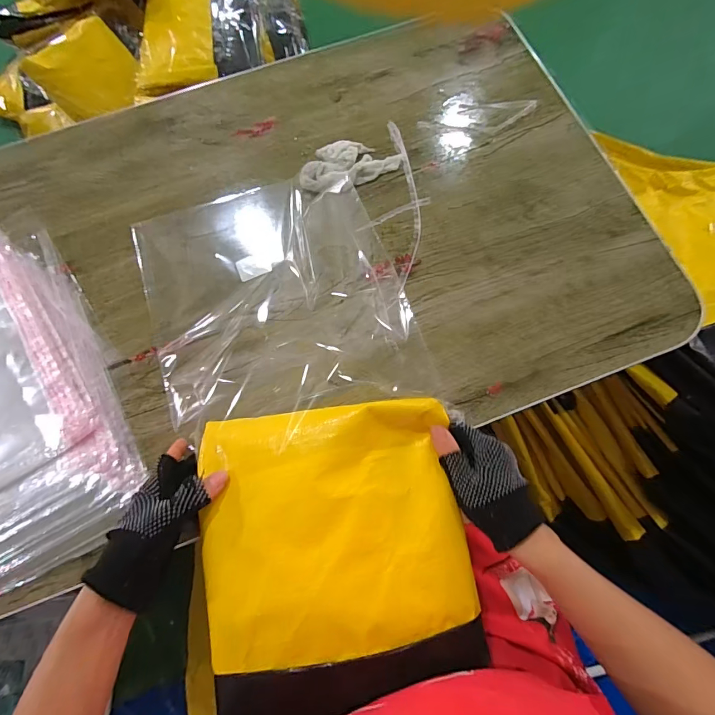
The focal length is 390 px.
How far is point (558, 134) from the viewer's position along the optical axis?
1.794 ft

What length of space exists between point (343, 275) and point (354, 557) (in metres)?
0.32

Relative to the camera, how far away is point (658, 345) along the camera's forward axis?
467mm

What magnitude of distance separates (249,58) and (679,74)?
1402 mm

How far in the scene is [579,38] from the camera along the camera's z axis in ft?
5.10

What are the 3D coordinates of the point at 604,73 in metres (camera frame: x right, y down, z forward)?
(0.936, -1.071, 1.523)

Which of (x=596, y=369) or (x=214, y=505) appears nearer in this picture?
(x=214, y=505)

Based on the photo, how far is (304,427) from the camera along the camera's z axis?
0.36 m

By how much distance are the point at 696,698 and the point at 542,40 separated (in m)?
2.06

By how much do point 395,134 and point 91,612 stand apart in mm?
613

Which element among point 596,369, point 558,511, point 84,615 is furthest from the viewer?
point 558,511

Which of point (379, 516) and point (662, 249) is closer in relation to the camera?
point (379, 516)

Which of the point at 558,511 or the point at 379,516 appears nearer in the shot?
the point at 379,516

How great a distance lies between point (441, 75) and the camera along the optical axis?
57.8 cm

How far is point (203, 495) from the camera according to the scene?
0.33m

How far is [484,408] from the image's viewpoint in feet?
1.46

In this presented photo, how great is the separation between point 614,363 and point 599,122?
1.64m

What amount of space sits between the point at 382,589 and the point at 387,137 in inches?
21.77

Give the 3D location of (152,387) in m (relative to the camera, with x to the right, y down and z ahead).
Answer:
(-0.240, 0.035, 0.458)

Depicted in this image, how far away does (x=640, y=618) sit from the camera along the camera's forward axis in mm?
304

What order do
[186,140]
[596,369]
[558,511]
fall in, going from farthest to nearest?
[558,511], [186,140], [596,369]

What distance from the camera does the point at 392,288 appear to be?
1.582 feet

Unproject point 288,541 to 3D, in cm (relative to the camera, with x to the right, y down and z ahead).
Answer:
(-5.8, 15.5, 32.5)
